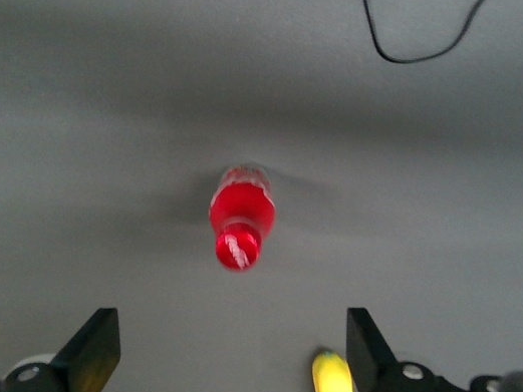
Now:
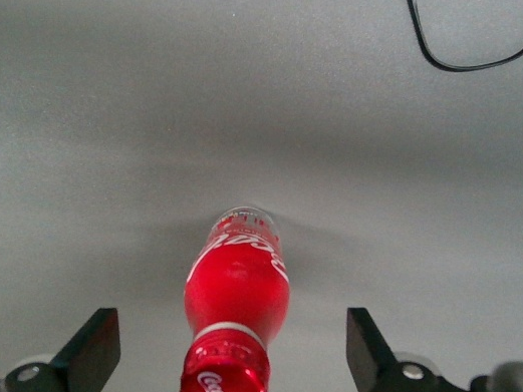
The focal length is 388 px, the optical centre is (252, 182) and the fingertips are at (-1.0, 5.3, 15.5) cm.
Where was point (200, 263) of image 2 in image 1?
[218, 196]
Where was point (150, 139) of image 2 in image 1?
[175, 112]
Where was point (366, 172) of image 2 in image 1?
[336, 137]
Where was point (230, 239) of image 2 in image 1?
[238, 179]
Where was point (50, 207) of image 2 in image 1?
[97, 166]
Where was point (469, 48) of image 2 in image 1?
[410, 46]
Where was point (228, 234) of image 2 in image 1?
[236, 177]
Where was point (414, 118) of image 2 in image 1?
[369, 98]
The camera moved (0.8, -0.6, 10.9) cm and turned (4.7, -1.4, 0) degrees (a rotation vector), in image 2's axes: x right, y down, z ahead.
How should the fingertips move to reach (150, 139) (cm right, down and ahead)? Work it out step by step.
Same point in image 1: (175, 112)
Lens distortion: small
Without the rotation = (175, 112) rotated by (-4.7, 1.4, 0) degrees = (186, 145)
Shift in x = 186 - 150 = 36 px
Pixels from centre = 186 - 252 = -66 px
Depth = (focal length × move right - pixels from centre × move ahead) / shift = (388 × 0.8 - (-66) × 10.9) / 36 = (310.4 - (-719.4)) / 36 = 1029.8 / 36 = 28.6 cm
Right of the camera = (x - centre x) × depth / focal length = (150 - 252) × 28.6 / 388 = -7.5 cm
Down from the camera = (y - centre y) × depth / focal length = (139 - 182) × 28.6 / 388 = -3.2 cm
From the fingertips = (right, down, depth) - fingertips = (-7.5, -3.2, 28.6) - (-1.0, 5.3, 15.5) = (-6.5, -8.5, 13.1) cm
Would closing now pinch that exact spot? no
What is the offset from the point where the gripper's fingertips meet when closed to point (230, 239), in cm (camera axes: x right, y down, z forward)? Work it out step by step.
Same point in image 1: (238, 179)
Lens distortion: small
Without the rotation = (238, 179) rotated by (-4.7, 1.4, 0) degrees = (247, 211)
Shift in y = 211 - 239 = -28 px
Pixels from centre = 211 - 182 = 29 px
Depth = (focal length × move down - pixels from centre × move ahead) / shift = (388 × (-0.6) - 29 × 10.9) / (-28) = (-232.8 - 316.1) / (-28) = -548.9 / (-28) = 19.6 cm
Right of the camera = (x - centre x) × depth / focal length = (230 - 252) × 19.6 / 388 = -1.1 cm
Down from the camera = (y - centre y) × depth / focal length = (239 - 182) × 19.6 / 388 = 2.9 cm
From the fingertips = (right, down, depth) - fingertips = (-1.1, 2.9, 19.6) - (-1.0, 5.3, 15.5) = (-0.1, -2.4, 4.1) cm
Would closing now pinch that exact spot? no
